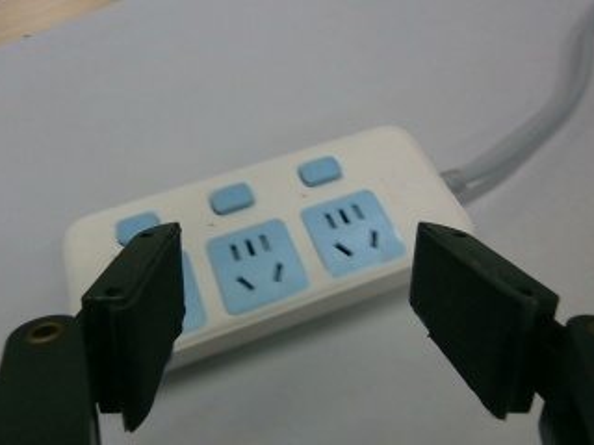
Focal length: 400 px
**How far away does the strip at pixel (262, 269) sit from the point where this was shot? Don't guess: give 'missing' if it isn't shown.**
16.0 centimetres

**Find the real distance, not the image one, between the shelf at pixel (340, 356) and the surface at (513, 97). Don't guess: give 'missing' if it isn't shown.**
missing

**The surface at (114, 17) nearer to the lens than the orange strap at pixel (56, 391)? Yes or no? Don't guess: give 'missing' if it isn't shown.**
missing

